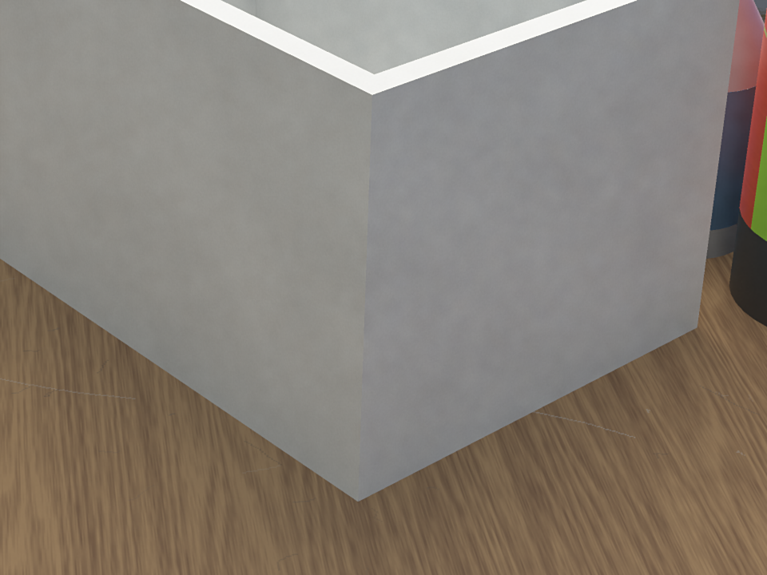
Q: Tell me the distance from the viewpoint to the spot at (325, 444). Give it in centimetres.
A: From where the picture was taken, the spot at (325, 444) is about 79.1 centimetres away.
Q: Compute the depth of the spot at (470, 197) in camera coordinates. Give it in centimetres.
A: Along the camera's viewing axis, the spot at (470, 197) is 76.1 centimetres out.
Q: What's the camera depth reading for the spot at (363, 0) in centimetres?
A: From the viewpoint of this photo, the spot at (363, 0) is 98.6 centimetres away.
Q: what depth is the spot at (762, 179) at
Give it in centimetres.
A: As far as I can tell, the spot at (762, 179) is 88.7 centimetres from the camera.
